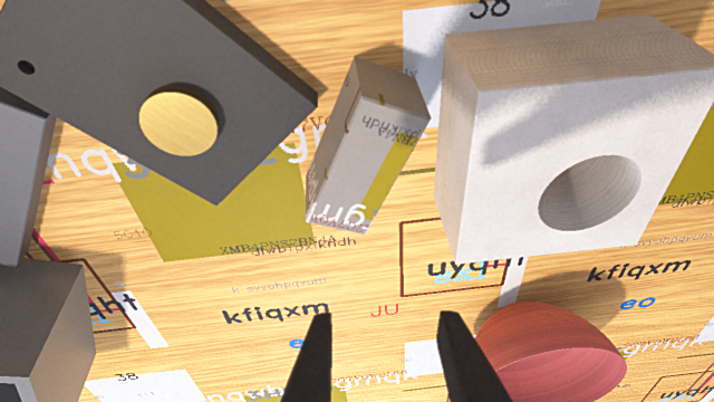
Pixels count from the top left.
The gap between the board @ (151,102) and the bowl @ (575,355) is 7.0 inches.
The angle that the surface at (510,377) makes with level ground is 60 degrees.
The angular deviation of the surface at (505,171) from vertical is 90 degrees.
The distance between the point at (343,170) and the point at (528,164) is 2.7 inches.
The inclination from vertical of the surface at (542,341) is 6 degrees.
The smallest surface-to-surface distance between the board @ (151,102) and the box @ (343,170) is 0.3 inches.
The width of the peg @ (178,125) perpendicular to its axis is 1.1 inches.
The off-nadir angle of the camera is 42 degrees.
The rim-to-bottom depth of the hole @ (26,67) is 0.2 inches.
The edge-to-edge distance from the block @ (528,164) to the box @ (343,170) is 0.4 inches.
